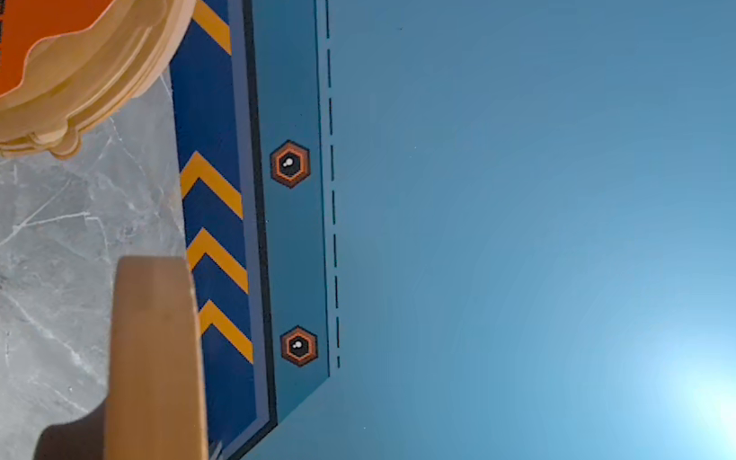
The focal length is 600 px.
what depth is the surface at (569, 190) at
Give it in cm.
About 70 centimeters
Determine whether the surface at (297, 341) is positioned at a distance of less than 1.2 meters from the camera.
Yes
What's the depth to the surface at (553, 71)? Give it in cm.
About 69 centimeters
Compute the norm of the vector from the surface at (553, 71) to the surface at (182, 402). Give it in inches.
About 26 inches
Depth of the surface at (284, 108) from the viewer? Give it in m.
About 0.69 meters
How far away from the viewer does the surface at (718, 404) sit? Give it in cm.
About 72 centimeters
